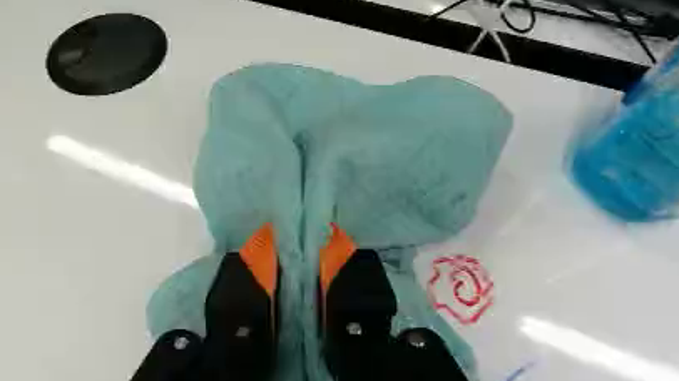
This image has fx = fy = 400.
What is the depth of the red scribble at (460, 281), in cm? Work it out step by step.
True size ≈ 3.6 cm
Edges: (460, 254), (460, 323)
Size in pixels = 323 − 254 = 69 px
Depth = focal length × true size / size in pixels = 400 × 3.6 / 69 = 20.9 cm
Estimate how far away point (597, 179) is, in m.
0.230
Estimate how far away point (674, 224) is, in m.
0.232
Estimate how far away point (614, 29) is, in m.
0.311
